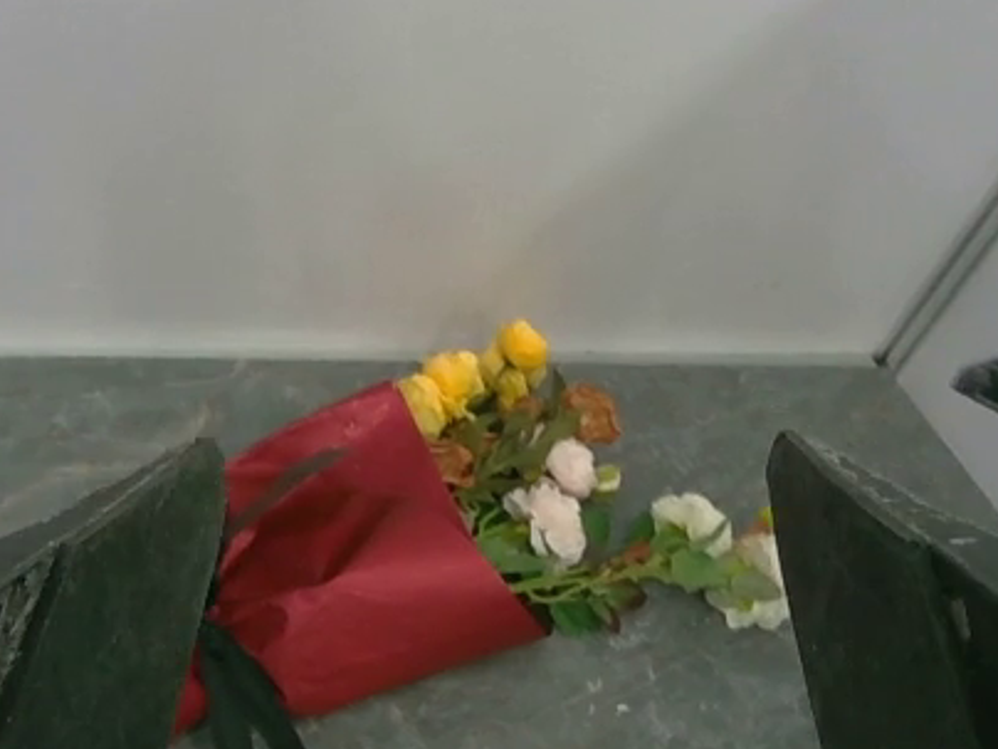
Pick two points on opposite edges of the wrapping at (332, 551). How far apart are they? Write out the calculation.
Physical span ≈ 19.8 cm
Edge pixels: (265, 441), (413, 681)
Span in pixels = sqrt((413 - 265)^2 + (681 - 441)^2) = 282 px
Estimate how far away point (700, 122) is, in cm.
83.8
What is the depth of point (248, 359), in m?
0.824
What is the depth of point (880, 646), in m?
0.104
